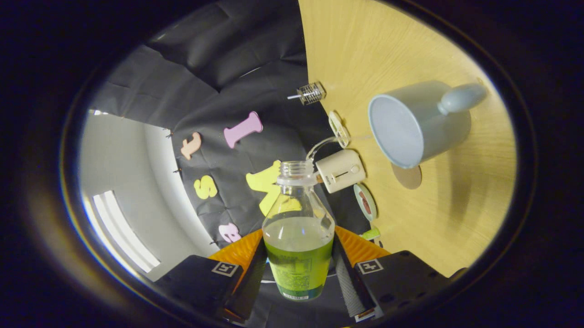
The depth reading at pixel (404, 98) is 6.9 cm.
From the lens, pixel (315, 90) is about 48.9 cm away.
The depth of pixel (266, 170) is 88.5 cm.
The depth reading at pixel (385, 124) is 9.9 cm.
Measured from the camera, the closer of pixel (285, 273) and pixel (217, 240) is pixel (285, 273).
